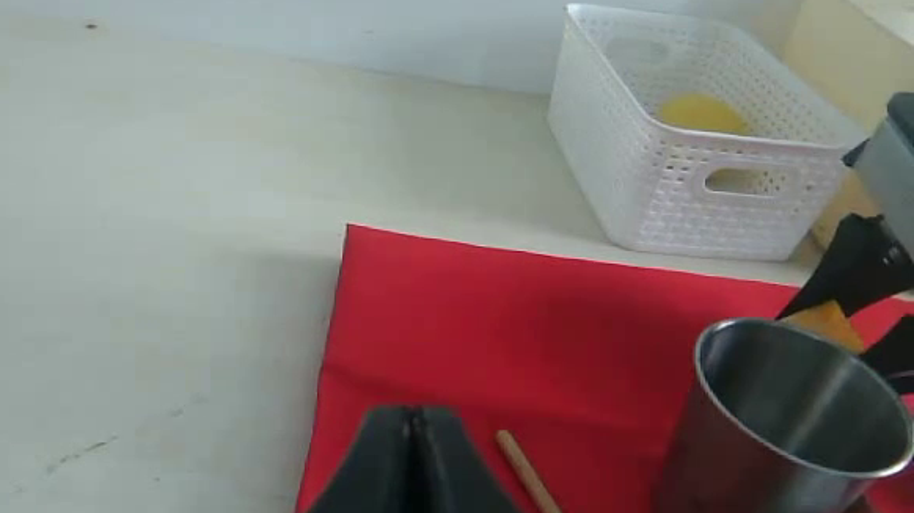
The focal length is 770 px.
How far laterally do the gripper fingers have to travel to be aligned with the cloth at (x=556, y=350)?
7.3 cm right to line up with the cloth.
What distance is the white basket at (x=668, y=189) from the robot's fingertips?
That's about 37.9 cm.
Give me the fingertip distance to the cup.
25.5 cm in a straight line.
How far apart are the jaw tips and the chopstick at (x=514, y=455)?
roughly 22.4 cm
How far is the cloth beyond where the jaws currently end, along the gripper axis?
Still 24.8 cm.
